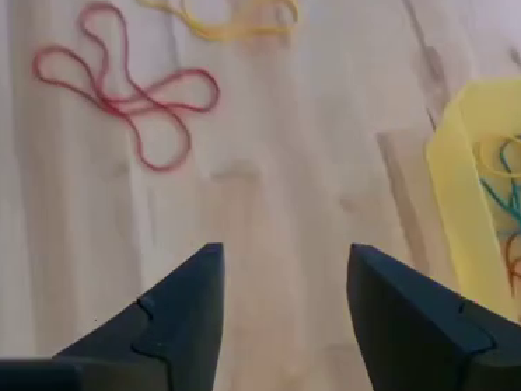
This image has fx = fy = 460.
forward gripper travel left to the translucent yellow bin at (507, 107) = 20.3 centimetres
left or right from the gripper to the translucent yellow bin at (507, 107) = Right
